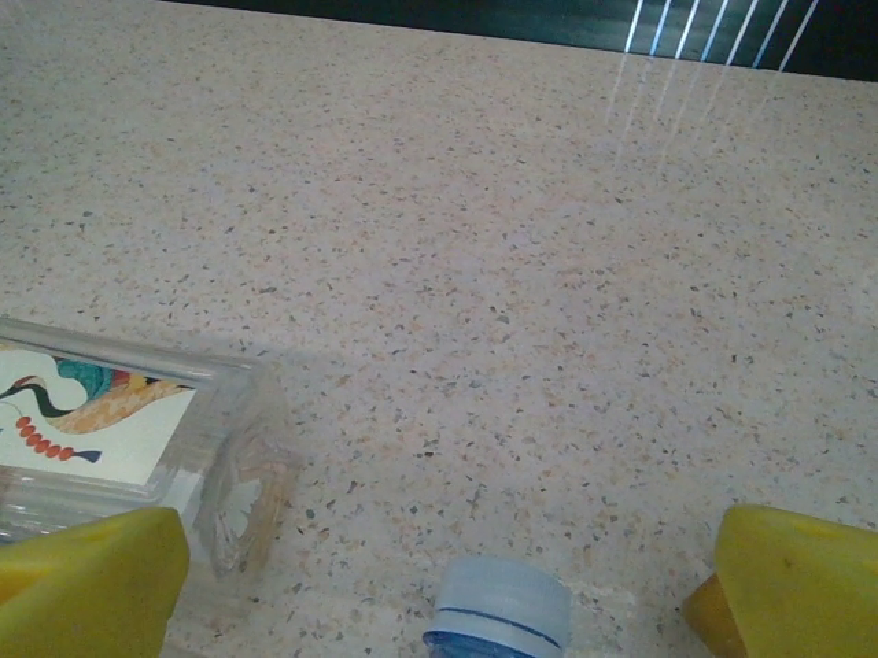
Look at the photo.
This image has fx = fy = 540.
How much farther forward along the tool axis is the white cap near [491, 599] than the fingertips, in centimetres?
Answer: Roughly 1.4 cm ahead of the tips.
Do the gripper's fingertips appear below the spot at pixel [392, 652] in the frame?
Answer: No.
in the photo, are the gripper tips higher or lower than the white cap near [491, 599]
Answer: The gripper tips are higher in the photo.
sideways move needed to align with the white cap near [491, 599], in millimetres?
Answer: For the white cap near [491, 599]: 10 mm to the right.
